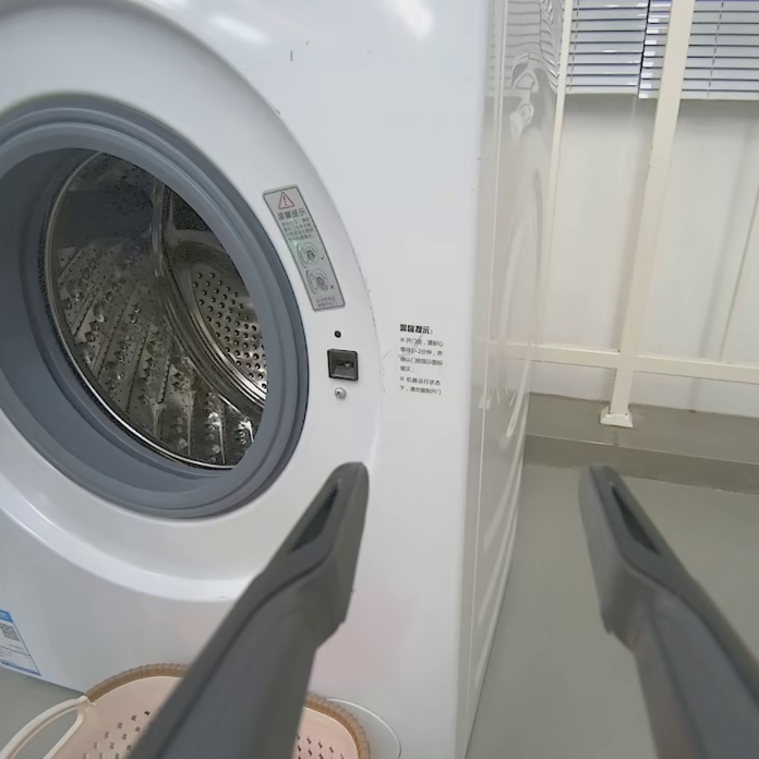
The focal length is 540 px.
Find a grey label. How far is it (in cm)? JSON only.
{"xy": [285, 200], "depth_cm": 34.7}
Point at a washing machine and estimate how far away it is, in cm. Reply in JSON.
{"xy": [154, 227], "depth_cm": 70.0}
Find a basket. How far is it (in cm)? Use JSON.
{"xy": [115, 707], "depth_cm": 49.3}
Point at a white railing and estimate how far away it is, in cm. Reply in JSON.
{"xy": [628, 361], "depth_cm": 113.2}
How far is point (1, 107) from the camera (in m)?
0.369
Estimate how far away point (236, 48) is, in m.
0.304
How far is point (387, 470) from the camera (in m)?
0.381
